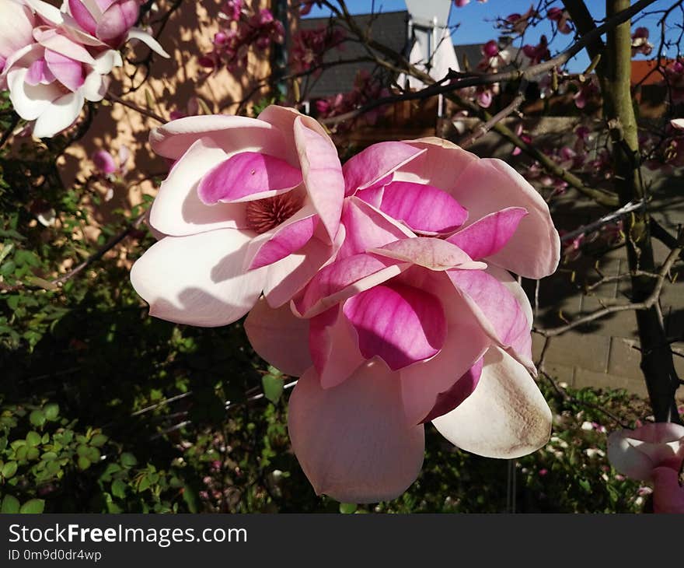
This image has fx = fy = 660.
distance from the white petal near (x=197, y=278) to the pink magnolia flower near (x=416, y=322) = 12.7 cm
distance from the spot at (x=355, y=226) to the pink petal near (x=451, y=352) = 8.5 cm
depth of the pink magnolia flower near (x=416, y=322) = 34.2 cm
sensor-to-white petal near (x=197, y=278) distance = 37.3 cm
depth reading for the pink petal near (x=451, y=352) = 35.2 cm
